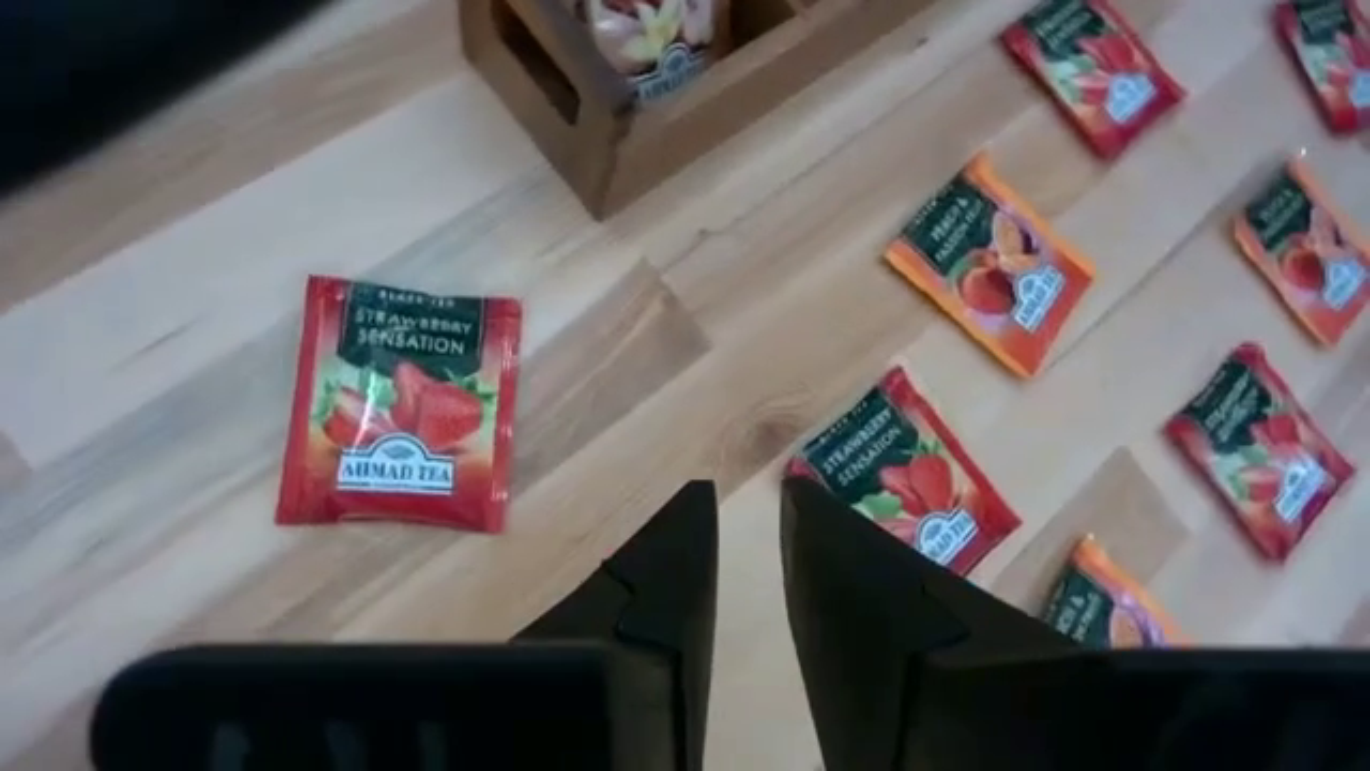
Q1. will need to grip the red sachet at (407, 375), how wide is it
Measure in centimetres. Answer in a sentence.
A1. A gripper closing on the red sachet at (407, 375) needs an opening of about 6.3 centimetres.

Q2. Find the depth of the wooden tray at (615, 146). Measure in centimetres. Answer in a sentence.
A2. The range from the camera to the wooden tray at (615, 146) is 19.8 centimetres.

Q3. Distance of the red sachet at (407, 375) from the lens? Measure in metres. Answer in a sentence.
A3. The estimated depth of the red sachet at (407, 375) from the camera is 0.213 metres.

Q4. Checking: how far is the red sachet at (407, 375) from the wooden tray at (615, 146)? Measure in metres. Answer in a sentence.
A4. A straight line from the red sachet at (407, 375) to the wooden tray at (615, 146) would be 0.094 metres long.

